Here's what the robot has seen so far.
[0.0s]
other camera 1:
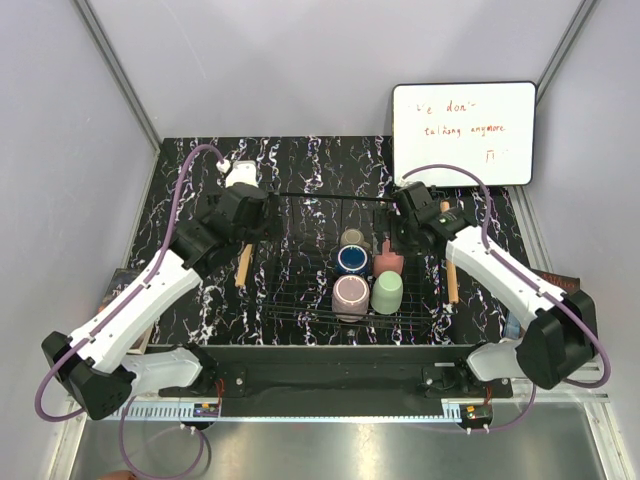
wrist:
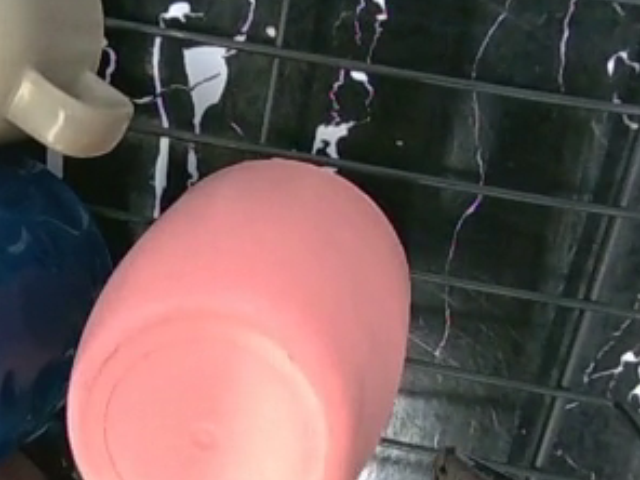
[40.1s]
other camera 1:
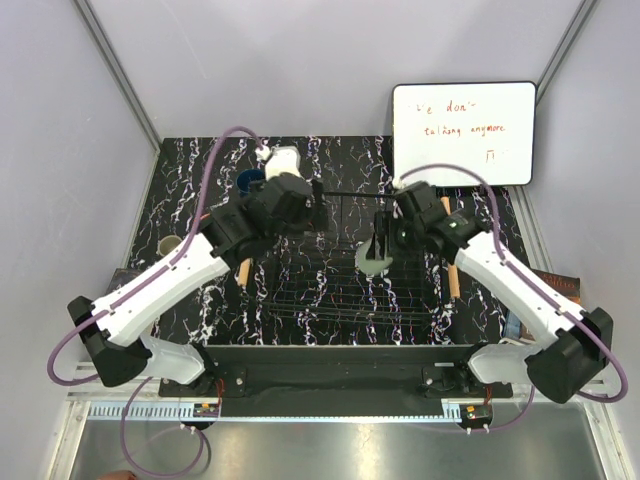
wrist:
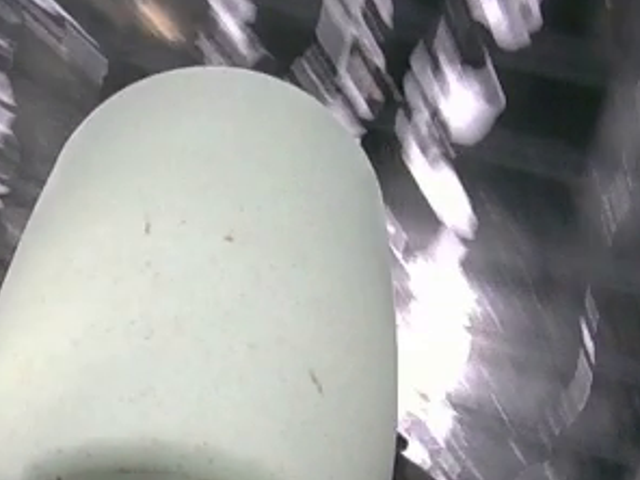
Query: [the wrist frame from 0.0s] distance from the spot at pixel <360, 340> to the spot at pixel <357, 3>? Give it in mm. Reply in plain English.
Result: approx 129 mm
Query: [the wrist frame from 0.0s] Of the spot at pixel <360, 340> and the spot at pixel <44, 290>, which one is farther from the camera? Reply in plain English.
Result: Looks like the spot at pixel <44, 290>.
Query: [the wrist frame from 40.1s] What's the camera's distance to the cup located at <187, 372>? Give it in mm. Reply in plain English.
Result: Maybe 100 mm.
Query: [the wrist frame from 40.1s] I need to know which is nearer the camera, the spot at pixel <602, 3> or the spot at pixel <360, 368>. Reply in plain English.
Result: The spot at pixel <360, 368>, by the look of it.
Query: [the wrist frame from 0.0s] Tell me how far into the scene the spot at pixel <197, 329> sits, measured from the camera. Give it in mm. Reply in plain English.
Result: Around 142 mm.
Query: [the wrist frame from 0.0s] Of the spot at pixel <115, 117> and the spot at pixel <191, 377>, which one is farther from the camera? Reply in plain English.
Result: The spot at pixel <115, 117>, by depth.
